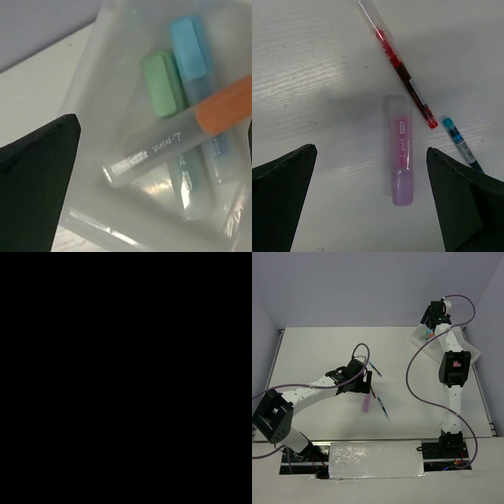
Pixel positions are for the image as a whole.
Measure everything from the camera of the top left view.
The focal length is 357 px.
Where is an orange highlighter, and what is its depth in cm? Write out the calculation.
Pixel: (233, 104)
Opposite edges: (175, 115), (192, 147)
Apparent span = sqrt((192 - 175)^2 + (147 - 115)^2) = 36 px
Actual span: about 2.4 cm
Distance = focal length * actual span / apparent span = 357 * 2.4 / 36 = 23.8 cm
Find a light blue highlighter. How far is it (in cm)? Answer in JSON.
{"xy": [190, 50], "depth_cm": 24.2}
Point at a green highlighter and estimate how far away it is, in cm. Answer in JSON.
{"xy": [161, 84], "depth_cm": 24.5}
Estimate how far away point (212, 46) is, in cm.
24.7
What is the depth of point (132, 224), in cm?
23.0
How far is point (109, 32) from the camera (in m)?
0.20
